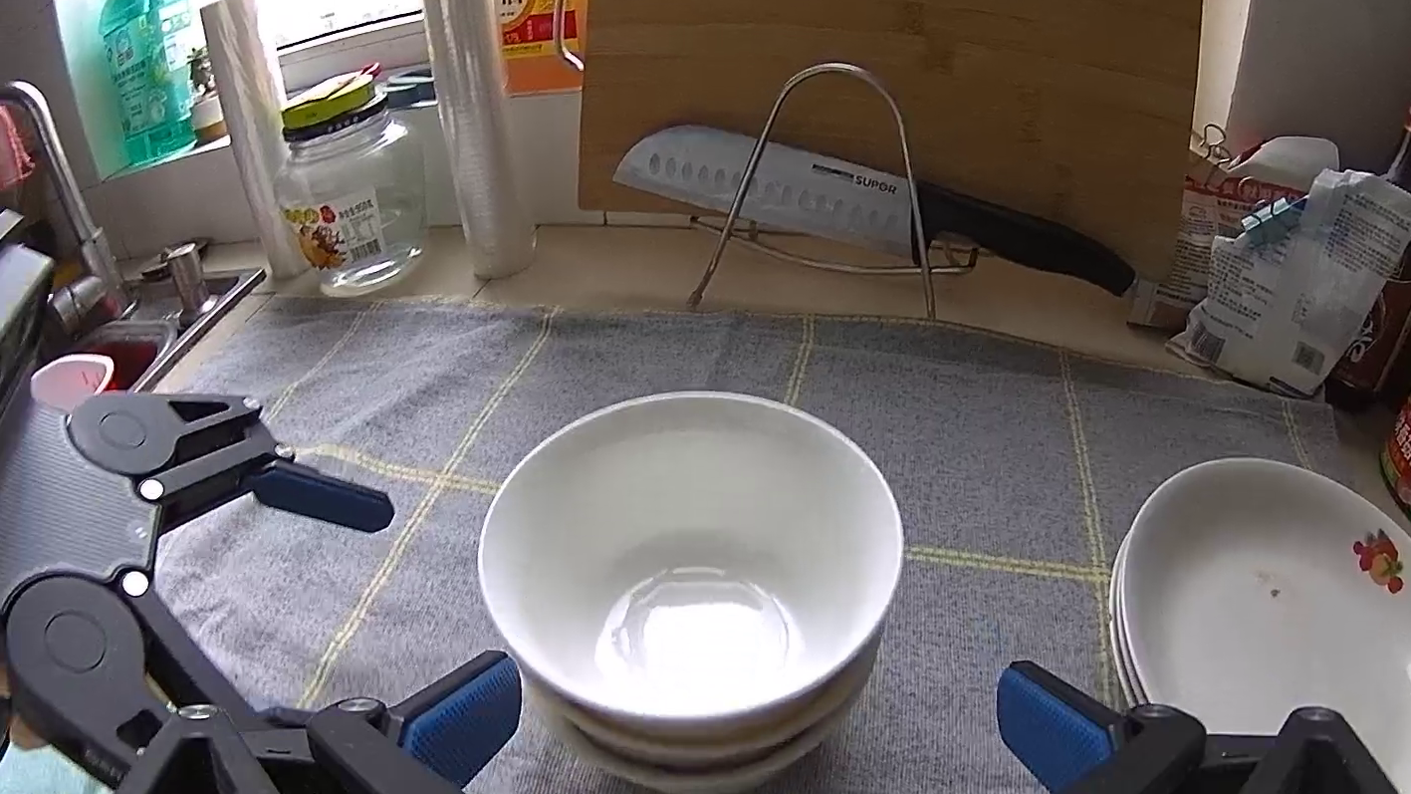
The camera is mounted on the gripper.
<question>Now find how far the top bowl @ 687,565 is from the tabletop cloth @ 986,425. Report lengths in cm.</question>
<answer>Approx. 18.9 cm.</answer>
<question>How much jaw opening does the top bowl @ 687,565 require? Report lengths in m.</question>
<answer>Approx. 0.106 m.</answer>
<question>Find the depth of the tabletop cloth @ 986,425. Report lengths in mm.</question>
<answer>Approx. 355 mm.</answer>
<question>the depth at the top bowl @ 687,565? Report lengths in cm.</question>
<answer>Approx. 23.6 cm.</answer>
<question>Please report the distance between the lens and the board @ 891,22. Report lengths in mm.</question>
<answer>Approx. 339 mm.</answer>
